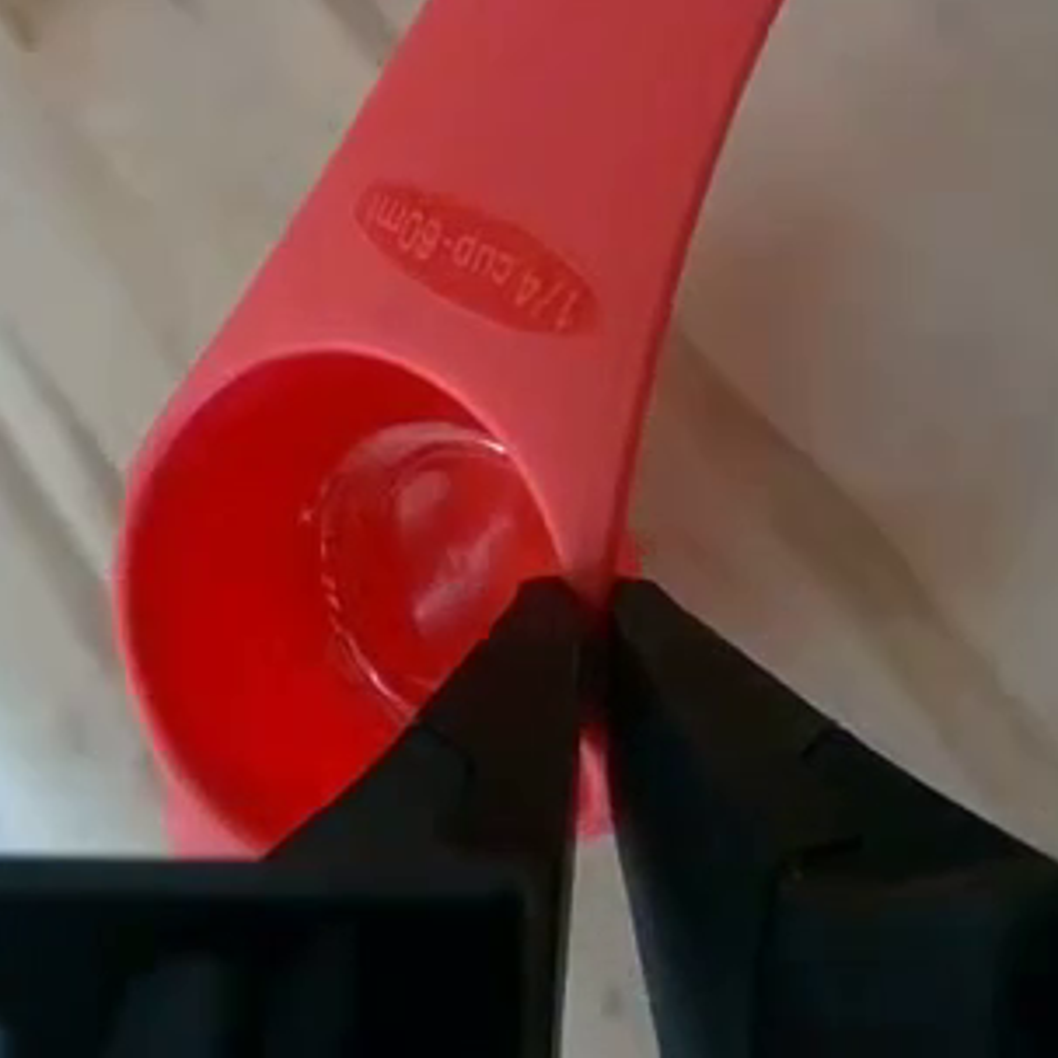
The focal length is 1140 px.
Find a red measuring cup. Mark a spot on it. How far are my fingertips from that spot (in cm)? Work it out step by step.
Where the fingertips would meet: pixel (601, 636), depth ≈ 11.0 cm
Red measuring cup: pixel (385, 462), depth ≈ 12.6 cm
Forward = object depth - fingertip depth = 12.6 - 11.0 = 1.6 cm
Right of the fingertips ≈ -2.2 cm
Down from the fingertips ≈ -1.6 cm
Straight-line distance = sqrt(forward^2 + right^2 + down^2) = sqrt(1.6^2 + (-2.2)^2 + (-1.6)^2) = 3.2 cm
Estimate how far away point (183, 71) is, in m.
0.181
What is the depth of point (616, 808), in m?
0.094
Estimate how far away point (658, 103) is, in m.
0.104
